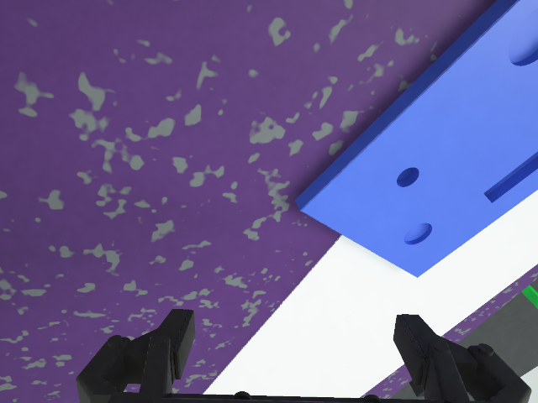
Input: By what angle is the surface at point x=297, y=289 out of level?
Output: 5 deg.
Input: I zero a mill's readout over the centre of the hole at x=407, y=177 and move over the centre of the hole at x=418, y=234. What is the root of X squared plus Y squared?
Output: 2 inches.
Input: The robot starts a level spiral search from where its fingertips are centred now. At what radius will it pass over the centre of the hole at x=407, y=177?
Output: 3 inches.
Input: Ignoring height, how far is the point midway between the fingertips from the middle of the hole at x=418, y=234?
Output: 4 inches.
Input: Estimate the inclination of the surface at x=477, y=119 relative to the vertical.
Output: 90 deg.
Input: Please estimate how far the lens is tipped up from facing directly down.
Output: 42 deg.
